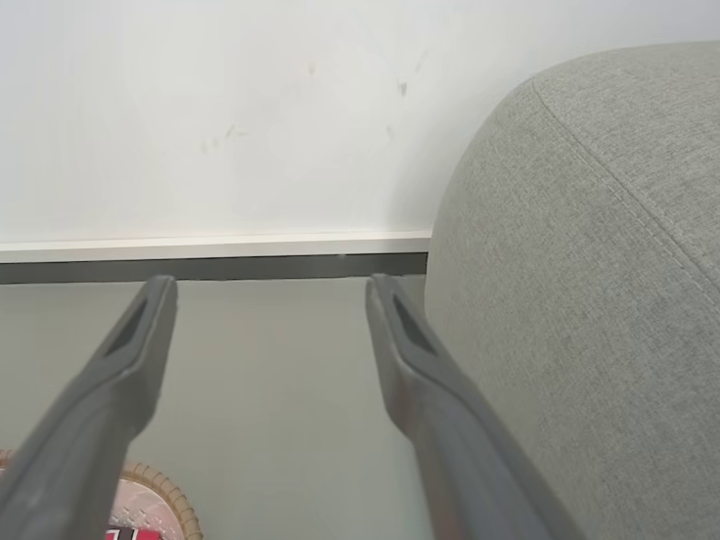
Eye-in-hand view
<question>Can you tell if pixel (213, 28) is closer to the camera than the seat at (687, 279)? Write 1 for yes and 0 for no.</question>
<answer>0</answer>
<question>Report the depth value at pixel (283, 448). Reply in plain English.</question>
<answer>About 459 mm.</answer>
<question>Estimate the distance from the camera to pixel (24, 421). Reply in plain English.</question>
<answer>The depth is 454 mm.</answer>
